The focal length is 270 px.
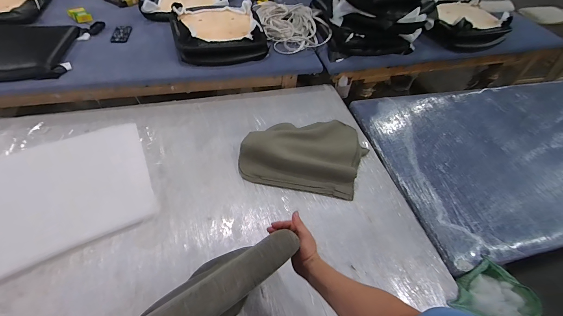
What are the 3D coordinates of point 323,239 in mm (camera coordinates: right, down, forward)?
(147, 288, 957)

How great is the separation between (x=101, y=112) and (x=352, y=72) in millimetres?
1282

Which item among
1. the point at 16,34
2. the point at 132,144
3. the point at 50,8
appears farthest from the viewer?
the point at 50,8

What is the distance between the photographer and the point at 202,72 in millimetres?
1365

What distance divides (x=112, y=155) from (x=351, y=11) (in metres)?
1.31

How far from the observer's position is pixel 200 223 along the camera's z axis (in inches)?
38.00

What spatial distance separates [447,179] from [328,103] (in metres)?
0.65

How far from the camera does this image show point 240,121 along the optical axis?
1.33 meters

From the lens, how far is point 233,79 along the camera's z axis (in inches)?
55.77

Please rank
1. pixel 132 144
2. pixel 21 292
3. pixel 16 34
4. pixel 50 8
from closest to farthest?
1. pixel 21 292
2. pixel 132 144
3. pixel 16 34
4. pixel 50 8

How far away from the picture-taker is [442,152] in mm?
1230

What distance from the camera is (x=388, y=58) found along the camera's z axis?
5.079ft

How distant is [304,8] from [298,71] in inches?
21.18

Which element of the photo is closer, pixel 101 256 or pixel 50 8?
pixel 101 256

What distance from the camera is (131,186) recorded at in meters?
1.00

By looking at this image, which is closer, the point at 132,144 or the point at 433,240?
the point at 433,240

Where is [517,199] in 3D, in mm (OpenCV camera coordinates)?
(929, 163, 1069)

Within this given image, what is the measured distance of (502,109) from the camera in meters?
1.47

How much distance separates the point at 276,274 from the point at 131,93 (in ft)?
3.55

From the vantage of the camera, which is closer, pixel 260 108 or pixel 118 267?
pixel 118 267

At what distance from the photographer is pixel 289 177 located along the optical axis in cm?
109.7

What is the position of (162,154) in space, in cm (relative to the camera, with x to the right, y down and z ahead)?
(-48.9, -1.4, 112.2)

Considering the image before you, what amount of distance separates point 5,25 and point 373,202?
80.11 inches
